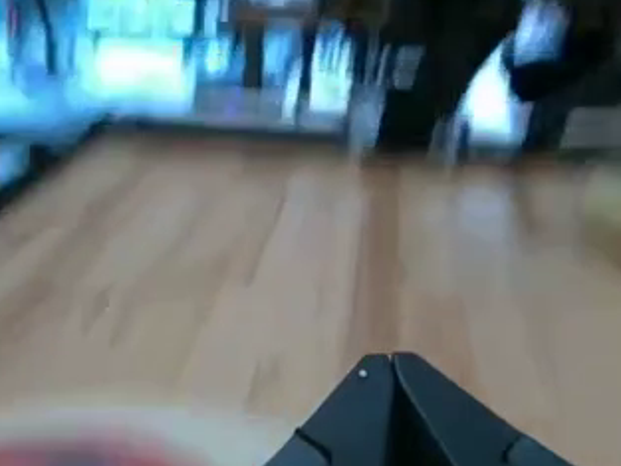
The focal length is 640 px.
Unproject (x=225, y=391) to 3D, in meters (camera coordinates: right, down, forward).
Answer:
(-0.048, 0.091, 0.364)

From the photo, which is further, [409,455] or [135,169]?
[135,169]

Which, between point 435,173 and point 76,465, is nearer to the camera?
point 76,465

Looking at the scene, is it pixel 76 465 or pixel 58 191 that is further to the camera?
pixel 58 191

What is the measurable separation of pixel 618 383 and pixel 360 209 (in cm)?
29.3

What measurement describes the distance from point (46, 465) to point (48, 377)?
0.10 m

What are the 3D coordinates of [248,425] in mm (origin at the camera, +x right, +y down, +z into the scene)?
(-32, 102, 335)

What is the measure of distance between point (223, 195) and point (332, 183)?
4.44 inches

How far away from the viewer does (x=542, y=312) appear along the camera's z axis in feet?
1.46

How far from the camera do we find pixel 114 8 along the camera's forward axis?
3.76 m

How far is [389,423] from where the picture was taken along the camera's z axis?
0.08 metres

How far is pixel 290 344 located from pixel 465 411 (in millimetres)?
334

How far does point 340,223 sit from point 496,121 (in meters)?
0.32

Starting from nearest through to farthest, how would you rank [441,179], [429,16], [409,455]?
[409,455], [429,16], [441,179]

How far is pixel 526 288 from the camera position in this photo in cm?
47.7

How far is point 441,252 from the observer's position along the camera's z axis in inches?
20.74

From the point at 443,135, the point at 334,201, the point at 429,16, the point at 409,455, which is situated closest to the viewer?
the point at 409,455

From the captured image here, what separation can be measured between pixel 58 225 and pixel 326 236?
0.23m

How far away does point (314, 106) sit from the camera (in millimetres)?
883

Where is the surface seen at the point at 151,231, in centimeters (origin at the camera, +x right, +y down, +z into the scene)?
(-13.5, -0.1, 55.7)

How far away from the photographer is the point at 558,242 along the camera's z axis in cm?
54.7

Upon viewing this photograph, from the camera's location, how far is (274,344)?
0.41 m

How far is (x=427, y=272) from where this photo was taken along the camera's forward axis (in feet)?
1.62
